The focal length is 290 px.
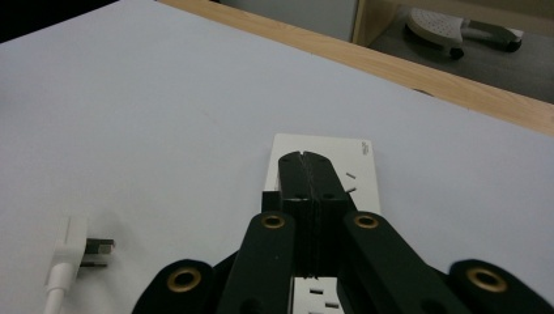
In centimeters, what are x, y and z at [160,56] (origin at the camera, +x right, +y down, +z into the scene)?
(-16.2, -13.9, 39.3)

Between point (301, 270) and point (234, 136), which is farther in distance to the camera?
point (234, 136)

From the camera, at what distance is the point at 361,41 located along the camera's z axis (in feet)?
5.001

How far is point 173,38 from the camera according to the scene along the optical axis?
43.0 cm

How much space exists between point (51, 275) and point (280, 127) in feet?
0.694

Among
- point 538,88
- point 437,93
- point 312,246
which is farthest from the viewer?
point 538,88

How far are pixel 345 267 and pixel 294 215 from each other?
1.9 cm

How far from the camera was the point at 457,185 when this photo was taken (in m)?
0.242

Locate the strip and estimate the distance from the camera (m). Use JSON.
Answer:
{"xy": [356, 157], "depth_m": 0.232}

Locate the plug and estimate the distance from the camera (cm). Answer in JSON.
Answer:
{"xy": [73, 247], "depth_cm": 17.5}

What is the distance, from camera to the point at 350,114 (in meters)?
0.305

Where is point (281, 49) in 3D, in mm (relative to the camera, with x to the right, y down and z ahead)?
(7, -153, 402)

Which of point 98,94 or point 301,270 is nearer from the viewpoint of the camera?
point 301,270

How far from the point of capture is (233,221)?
22.2cm

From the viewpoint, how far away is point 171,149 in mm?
274

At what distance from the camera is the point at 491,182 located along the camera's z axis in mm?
242

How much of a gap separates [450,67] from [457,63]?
0.228ft

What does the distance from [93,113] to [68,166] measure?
79mm

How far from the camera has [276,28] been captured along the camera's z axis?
48.8cm
